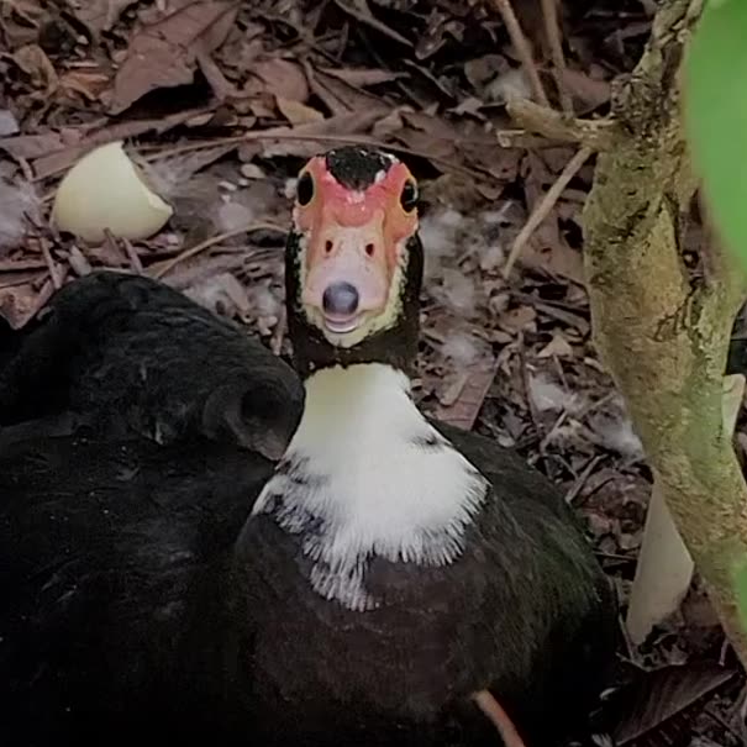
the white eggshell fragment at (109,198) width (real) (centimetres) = 4
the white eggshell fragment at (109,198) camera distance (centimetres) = 125
